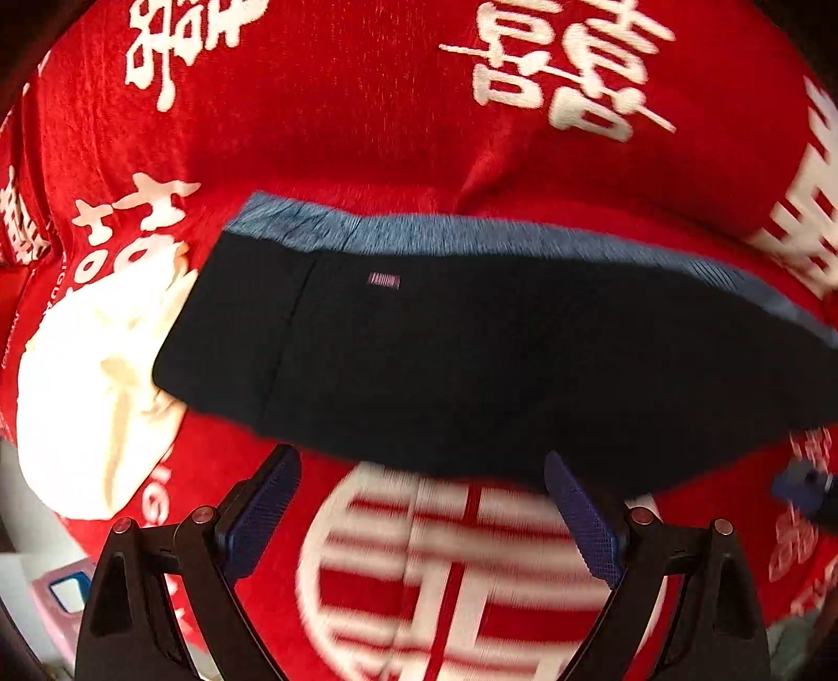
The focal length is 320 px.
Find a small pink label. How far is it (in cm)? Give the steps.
Location: (384, 281)
Endpoints: (368, 277), (400, 283)
Apparent size = sqrt((400 - 368)**2 + (283 - 277)**2) = 33 px
True size ~ 2.3 cm
Distance from the camera = focal length * true size / apparent size = 320 * 2.3 / 33 = 22.3 cm
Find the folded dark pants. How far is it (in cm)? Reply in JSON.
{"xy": [472, 357], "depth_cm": 21.4}
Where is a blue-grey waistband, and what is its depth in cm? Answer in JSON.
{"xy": [472, 231], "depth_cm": 23.2}
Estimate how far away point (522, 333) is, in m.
0.215
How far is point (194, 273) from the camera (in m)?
0.244
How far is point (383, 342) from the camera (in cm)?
21.4
